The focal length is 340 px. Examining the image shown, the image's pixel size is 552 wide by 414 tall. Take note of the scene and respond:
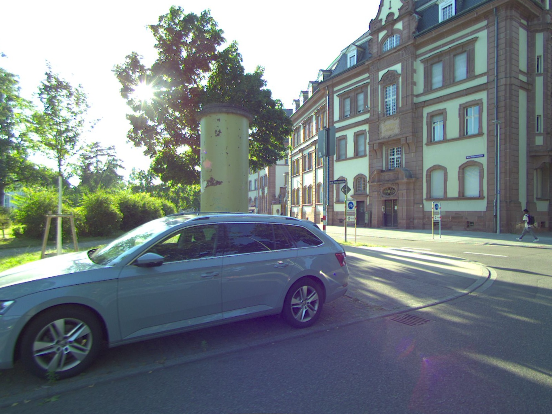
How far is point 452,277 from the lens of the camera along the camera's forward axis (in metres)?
7.92

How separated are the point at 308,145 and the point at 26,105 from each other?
37764 millimetres

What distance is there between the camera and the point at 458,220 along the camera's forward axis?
25734 mm

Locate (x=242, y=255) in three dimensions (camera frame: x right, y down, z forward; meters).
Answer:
(-0.42, 0.57, 4.15)

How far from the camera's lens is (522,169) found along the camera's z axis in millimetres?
24701

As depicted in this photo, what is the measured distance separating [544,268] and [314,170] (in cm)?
3423

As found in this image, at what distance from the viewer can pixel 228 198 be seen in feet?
30.1

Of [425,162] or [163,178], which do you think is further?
[425,162]

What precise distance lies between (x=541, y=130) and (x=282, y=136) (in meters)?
19.3

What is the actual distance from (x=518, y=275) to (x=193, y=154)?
49.1 ft

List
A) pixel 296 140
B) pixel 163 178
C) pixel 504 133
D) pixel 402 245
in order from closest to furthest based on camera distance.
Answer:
1. pixel 402 245
2. pixel 163 178
3. pixel 504 133
4. pixel 296 140

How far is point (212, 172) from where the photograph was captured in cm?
918

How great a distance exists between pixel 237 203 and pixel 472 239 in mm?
15220

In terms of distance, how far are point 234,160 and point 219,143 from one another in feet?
1.87

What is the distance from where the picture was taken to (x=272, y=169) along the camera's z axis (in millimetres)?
68837

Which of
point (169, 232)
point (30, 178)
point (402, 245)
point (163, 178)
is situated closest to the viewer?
point (169, 232)

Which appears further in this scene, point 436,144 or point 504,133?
point 436,144

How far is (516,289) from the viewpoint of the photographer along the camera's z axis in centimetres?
683

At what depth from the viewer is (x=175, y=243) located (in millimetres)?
5310

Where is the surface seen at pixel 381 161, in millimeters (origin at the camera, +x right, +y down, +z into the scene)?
(9721, -3980, 31674)

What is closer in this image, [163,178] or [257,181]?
[163,178]

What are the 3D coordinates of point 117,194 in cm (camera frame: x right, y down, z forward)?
(-1041, -79, 2202)

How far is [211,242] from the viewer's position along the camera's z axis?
4.00m
